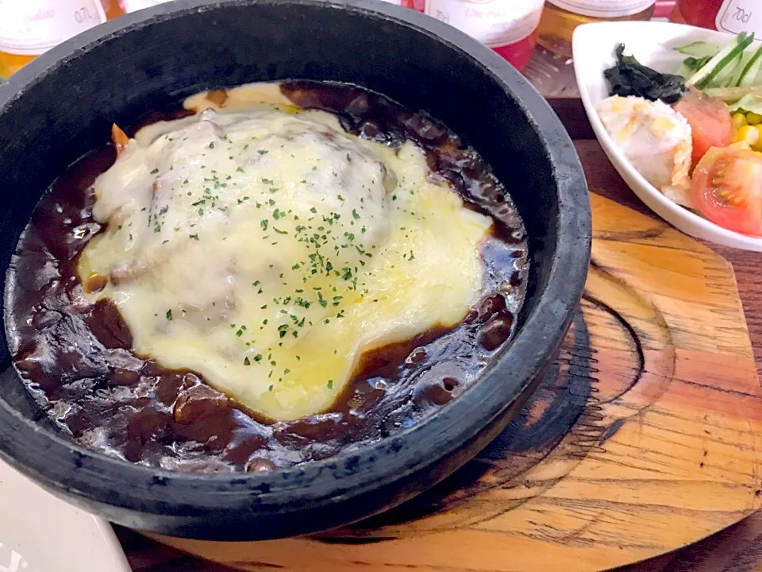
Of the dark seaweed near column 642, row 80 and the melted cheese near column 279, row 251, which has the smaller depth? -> melted cheese
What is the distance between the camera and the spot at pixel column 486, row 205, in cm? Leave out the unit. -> 31.8
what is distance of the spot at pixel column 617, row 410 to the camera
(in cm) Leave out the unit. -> 31.1
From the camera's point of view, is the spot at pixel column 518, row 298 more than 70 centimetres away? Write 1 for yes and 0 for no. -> 0
